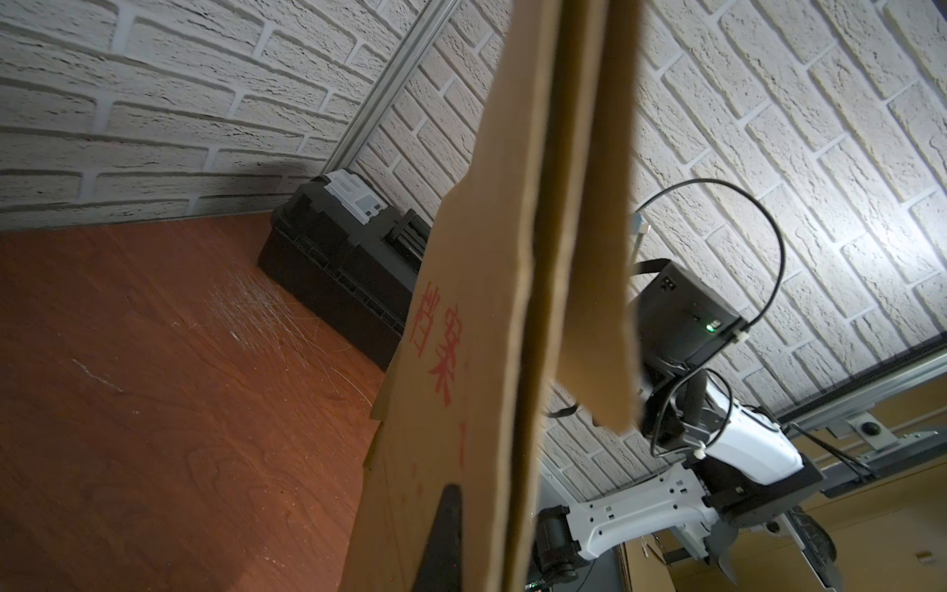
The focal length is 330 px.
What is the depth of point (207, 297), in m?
0.477
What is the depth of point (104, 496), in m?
0.297
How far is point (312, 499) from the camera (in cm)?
41.5
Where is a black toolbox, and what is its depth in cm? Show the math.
Position in the image: (343, 262)
Edge pixels: (312, 311), (395, 208)
Size in the image = sqrt((395 - 312)^2 + (311 - 208)^2) = 132 px
Real size ≈ 23.4 cm
Distance = focal length * real size / size in the image = 330 * 23.4 / 132 = 58.5 cm
